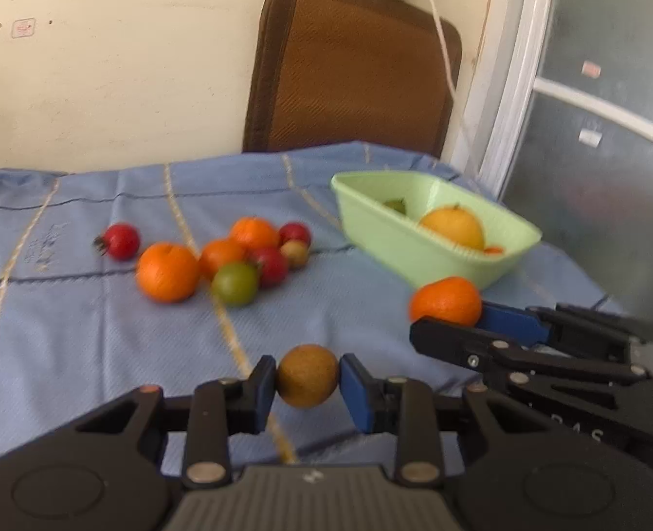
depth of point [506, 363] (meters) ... 0.123
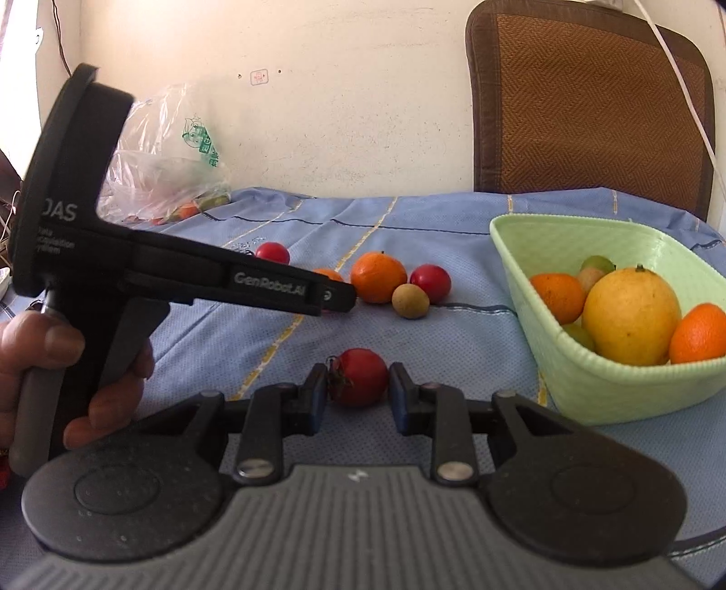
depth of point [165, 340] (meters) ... 0.217
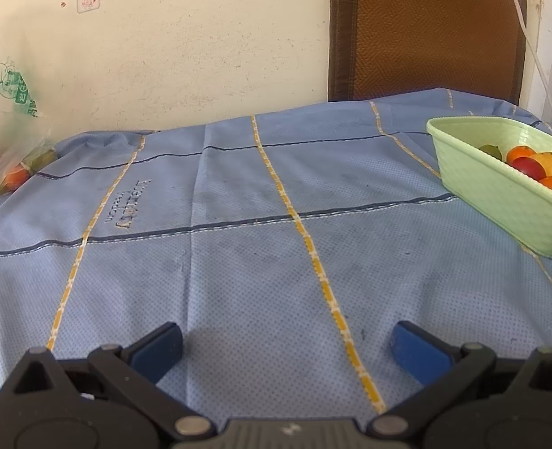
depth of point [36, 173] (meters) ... 0.344
